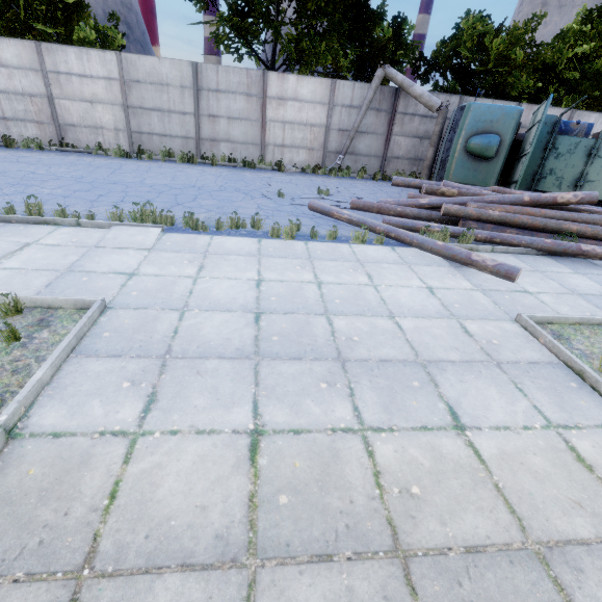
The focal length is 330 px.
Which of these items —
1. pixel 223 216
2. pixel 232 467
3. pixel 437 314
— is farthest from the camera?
pixel 223 216

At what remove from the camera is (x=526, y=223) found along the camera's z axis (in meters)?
8.76

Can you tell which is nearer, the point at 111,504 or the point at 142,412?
the point at 111,504

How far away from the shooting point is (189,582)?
2.01 meters

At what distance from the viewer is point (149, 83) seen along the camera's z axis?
13672 millimetres

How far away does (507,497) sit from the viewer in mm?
2693

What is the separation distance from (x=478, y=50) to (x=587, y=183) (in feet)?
30.0

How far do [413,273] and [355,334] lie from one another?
2.61m

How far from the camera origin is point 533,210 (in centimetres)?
887

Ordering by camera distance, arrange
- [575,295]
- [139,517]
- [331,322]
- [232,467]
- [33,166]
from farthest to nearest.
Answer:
1. [33,166]
2. [575,295]
3. [331,322]
4. [232,467]
5. [139,517]

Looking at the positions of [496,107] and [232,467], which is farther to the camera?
[496,107]

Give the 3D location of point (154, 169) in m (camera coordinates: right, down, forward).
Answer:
(-5.50, -4.92, 12.45)

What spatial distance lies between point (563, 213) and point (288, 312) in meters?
8.44

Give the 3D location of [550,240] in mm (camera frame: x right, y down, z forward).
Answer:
(5954, -1442, 7968)

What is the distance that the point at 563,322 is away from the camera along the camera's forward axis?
5251mm

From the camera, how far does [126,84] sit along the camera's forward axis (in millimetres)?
13613

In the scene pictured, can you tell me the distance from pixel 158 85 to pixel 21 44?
5.00 metres

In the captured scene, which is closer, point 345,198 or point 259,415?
point 259,415

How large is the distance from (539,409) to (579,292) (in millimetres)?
4215

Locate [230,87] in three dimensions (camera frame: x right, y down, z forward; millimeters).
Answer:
(-3015, -9083, 14141)

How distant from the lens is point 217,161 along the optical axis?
50.6ft

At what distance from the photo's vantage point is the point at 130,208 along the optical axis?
816 centimetres

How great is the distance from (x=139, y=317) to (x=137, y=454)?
2.06 meters
